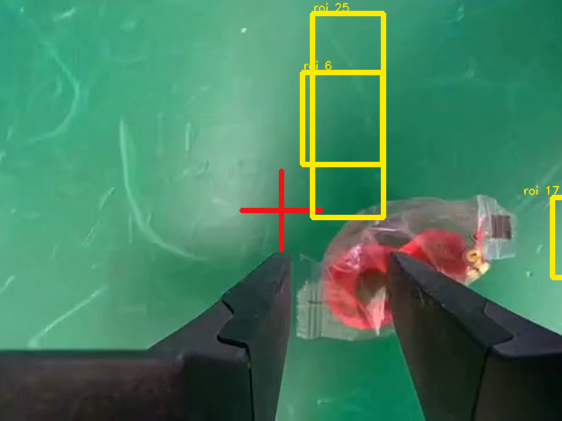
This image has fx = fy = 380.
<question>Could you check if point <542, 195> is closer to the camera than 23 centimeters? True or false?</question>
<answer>True.</answer>
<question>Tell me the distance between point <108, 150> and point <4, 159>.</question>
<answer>3.4 centimeters.</answer>
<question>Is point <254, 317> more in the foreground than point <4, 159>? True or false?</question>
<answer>True.</answer>
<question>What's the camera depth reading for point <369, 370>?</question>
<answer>12.3 centimeters.</answer>
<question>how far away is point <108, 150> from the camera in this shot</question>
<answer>12.6 centimeters.</answer>
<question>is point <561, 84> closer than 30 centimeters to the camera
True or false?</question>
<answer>True.</answer>
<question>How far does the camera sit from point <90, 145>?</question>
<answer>12.7 centimeters.</answer>
